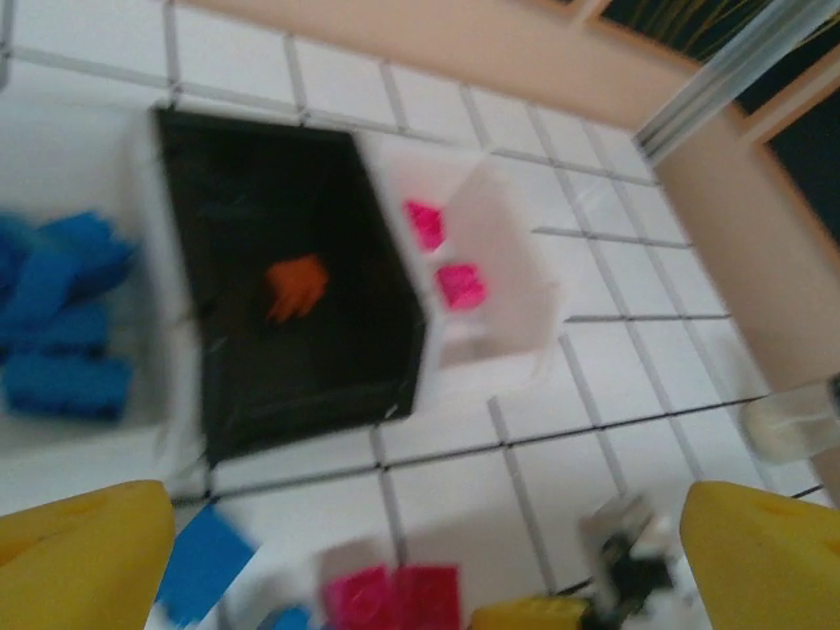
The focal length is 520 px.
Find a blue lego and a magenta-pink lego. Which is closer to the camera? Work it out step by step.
Blue lego: at (211, 551), depth ≈ 22.9 cm
Magenta-pink lego: at (462, 288), depth ≈ 39.3 cm
Comparison: 22.9 < 39.3
Closer: blue lego
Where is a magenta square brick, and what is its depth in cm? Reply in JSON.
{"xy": [427, 589], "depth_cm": 27.6}
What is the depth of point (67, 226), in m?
0.262
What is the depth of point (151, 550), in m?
0.088
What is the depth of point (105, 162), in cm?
27.0
